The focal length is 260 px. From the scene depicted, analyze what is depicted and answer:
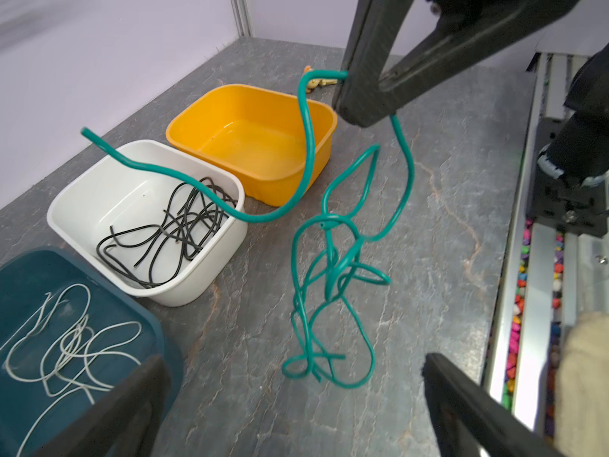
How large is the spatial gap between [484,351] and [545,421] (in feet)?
0.185

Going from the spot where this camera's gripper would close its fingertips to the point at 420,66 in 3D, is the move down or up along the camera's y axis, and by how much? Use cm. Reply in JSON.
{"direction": "up", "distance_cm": 10.6}

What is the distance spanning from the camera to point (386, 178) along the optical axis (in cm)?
37.6

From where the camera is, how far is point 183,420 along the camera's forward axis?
232mm

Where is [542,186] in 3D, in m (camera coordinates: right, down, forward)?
(0.292, -0.048, 0.335)

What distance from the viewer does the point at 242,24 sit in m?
0.748

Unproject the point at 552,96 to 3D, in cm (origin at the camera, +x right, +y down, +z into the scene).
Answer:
(41.1, -20.6, 45.0)

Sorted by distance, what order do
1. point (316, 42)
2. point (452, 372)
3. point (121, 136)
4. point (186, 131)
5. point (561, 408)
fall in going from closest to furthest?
point (452, 372), point (561, 408), point (186, 131), point (121, 136), point (316, 42)

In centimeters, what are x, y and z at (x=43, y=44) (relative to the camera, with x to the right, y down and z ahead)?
(-45.8, -30.1, 42.0)

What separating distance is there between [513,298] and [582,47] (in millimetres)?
536

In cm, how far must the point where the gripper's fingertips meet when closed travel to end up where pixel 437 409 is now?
5.1

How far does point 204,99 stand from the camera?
42.6cm

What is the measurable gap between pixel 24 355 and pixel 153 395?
32.8cm

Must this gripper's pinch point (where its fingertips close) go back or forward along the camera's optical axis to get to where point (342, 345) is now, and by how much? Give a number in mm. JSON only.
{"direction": "forward", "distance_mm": 164}

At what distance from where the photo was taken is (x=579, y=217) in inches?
12.12

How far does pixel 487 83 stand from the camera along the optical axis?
0.485 meters

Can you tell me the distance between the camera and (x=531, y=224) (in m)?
0.324

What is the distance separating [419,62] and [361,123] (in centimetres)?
3.0

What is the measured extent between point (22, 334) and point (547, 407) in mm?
530

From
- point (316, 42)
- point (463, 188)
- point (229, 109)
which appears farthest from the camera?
point (316, 42)

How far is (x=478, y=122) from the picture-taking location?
16.84 inches

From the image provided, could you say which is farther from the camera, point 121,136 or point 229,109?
point 121,136

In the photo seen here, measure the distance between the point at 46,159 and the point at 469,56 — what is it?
67.6 centimetres

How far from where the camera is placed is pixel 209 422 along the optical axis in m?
0.231

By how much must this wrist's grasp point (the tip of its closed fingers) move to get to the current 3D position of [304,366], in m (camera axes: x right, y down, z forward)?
(0.006, 0.075, 0.156)

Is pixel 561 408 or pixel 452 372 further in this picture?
pixel 561 408
